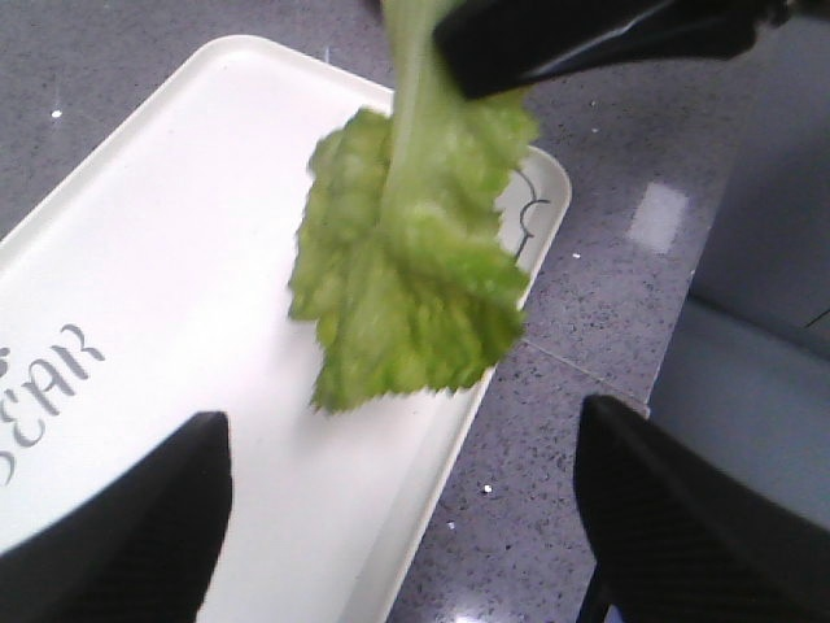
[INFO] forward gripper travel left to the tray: 23.4 cm
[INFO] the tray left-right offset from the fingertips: 13.5 cm left
